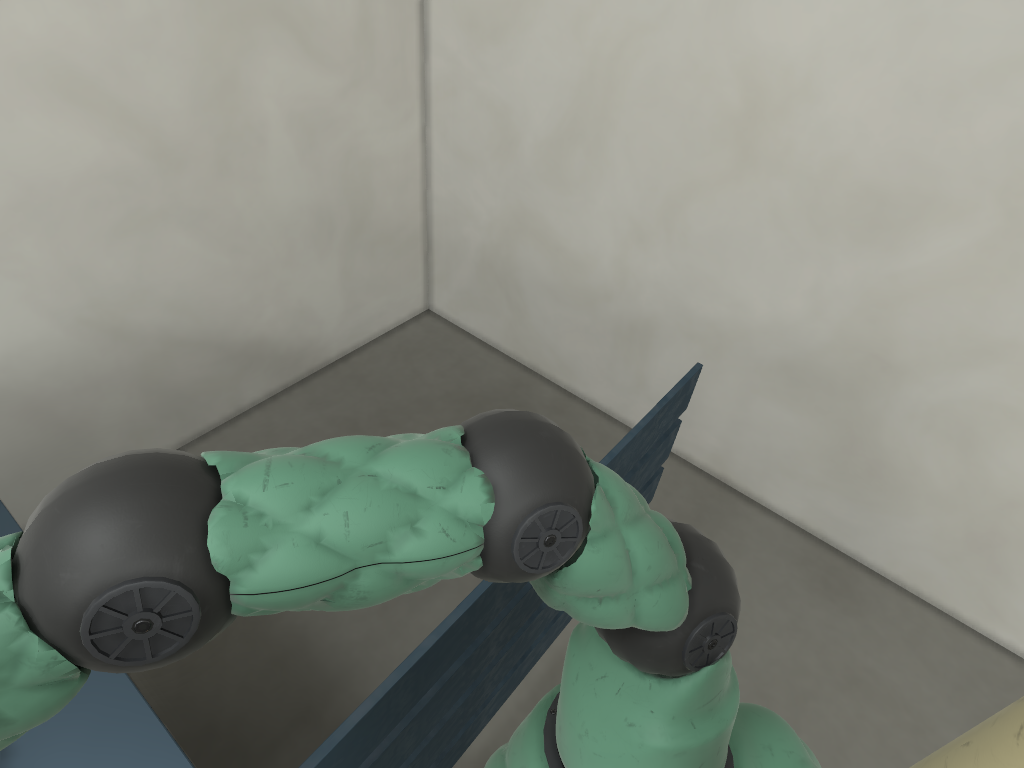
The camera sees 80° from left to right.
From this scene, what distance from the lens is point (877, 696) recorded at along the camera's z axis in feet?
5.402

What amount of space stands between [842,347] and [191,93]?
1866 millimetres

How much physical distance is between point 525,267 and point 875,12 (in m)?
1.286

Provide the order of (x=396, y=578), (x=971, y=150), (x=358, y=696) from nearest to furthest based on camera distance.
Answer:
(x=396, y=578) → (x=971, y=150) → (x=358, y=696)

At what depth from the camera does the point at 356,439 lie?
322mm

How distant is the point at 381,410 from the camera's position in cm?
230.5

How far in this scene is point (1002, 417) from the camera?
1490 mm

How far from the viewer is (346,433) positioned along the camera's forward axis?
7.232 ft

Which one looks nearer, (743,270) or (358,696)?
(358,696)

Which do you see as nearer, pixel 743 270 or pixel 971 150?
pixel 971 150

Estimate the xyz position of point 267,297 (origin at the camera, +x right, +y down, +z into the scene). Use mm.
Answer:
(-840, -297, 2079)

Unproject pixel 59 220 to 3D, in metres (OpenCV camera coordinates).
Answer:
(-1.111, -0.401, 1.486)

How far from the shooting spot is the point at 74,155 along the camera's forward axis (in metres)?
1.446

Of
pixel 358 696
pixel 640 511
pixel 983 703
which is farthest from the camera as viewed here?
pixel 983 703

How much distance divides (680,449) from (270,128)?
1.724 meters

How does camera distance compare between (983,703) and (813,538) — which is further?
(813,538)

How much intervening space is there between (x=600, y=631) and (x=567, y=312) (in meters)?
1.860

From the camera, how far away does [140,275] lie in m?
1.704

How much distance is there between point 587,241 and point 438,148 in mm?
710

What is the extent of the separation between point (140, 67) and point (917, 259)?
1.924m

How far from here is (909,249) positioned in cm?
144.4

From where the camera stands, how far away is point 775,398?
1.871m

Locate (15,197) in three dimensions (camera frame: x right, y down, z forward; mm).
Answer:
(-1144, -430, 1395)
